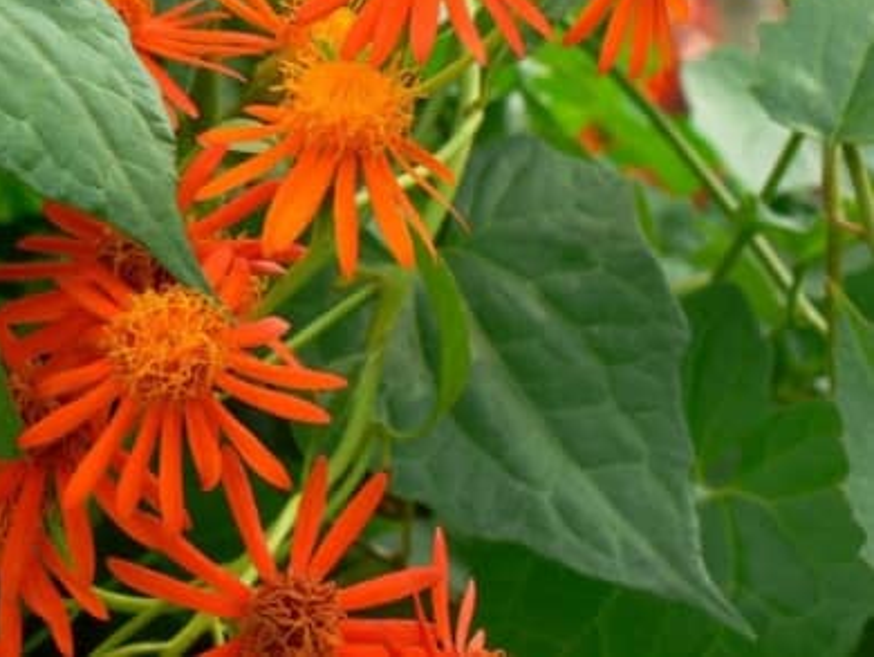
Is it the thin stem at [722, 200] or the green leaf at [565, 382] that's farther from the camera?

the thin stem

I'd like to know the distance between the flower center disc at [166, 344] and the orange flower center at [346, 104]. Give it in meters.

about 0.046 m

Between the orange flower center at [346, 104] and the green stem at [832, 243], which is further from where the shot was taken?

the green stem

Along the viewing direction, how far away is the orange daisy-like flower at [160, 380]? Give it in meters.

about 0.424 m

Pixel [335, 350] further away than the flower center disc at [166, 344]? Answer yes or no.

yes

